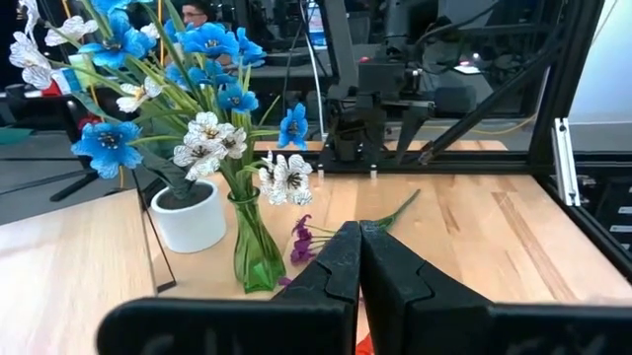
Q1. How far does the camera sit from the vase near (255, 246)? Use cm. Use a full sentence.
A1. Looking through the camera, the vase near (255, 246) is about 40.1 cm away.

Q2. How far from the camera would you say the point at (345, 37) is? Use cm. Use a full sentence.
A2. The distance between the lens and the point at (345, 37) is 58.5 cm.

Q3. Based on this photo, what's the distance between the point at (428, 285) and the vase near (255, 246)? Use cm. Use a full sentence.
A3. The 3D distance between the point at (428, 285) and the vase near (255, 246) comes to 35.8 cm.

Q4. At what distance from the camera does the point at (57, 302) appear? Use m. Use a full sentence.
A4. The point at (57, 302) is at a depth of 0.214 m.

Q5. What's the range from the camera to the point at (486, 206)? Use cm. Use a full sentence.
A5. The camera is separated from the point at (486, 206) by 53.4 cm.

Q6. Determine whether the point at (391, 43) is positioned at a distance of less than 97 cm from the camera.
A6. Yes

